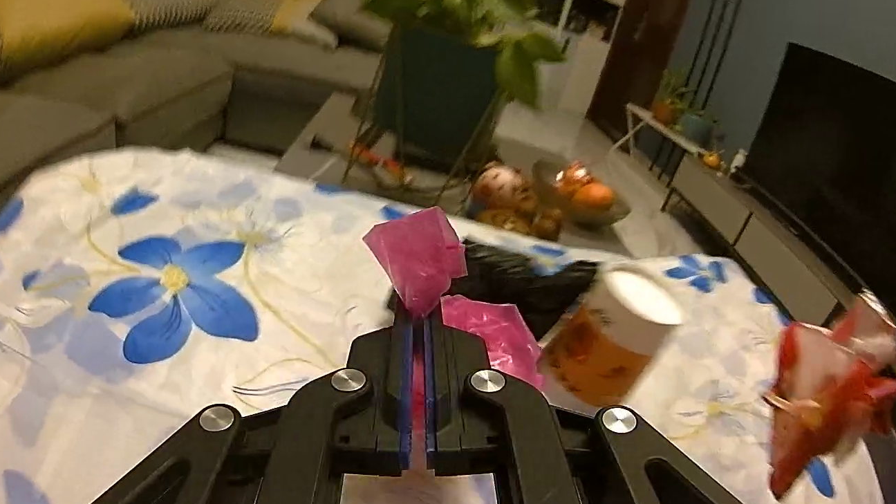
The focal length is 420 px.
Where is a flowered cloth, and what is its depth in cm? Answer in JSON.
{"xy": [137, 290], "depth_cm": 18.2}
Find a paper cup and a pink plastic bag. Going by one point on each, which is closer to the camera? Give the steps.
Paper cup: pixel (610, 337), depth ≈ 19.2 cm
Pink plastic bag: pixel (417, 249), depth ≈ 10.5 cm
Depths: 10.5 < 19.2
Closer to the camera: pink plastic bag
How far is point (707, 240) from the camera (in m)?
2.046
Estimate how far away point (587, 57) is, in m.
4.153
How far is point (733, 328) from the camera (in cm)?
30.9
